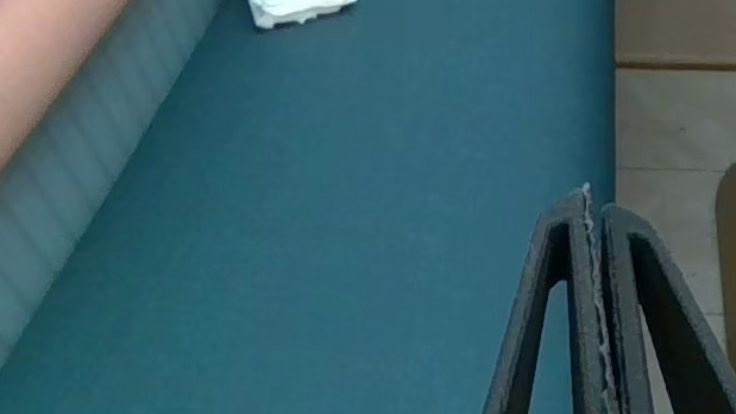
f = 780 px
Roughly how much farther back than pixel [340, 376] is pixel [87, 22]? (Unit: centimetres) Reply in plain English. Behind pixel [340, 376], at a greater camera distance, sits pixel [87, 22], by 11.9 cm.
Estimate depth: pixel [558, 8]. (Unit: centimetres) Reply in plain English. Relative to the camera, pixel [558, 8] sits at a depth of 99.1 cm.
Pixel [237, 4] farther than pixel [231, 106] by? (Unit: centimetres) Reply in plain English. Pixel [237, 4] is more remote from the camera than pixel [231, 106] by 15.9 cm.
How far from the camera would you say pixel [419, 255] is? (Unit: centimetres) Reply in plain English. The distance between the lens and pixel [419, 255] is 73.8 cm.
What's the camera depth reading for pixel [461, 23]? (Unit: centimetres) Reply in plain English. Looking through the camera, pixel [461, 23] is about 100.1 cm away.
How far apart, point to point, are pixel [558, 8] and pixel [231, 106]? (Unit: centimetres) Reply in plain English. Between pixel [558, 8] and pixel [231, 106], the distance is 42.8 cm.
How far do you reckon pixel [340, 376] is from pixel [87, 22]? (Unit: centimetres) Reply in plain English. Between pixel [340, 376] and pixel [87, 22], the distance is 40.8 cm.
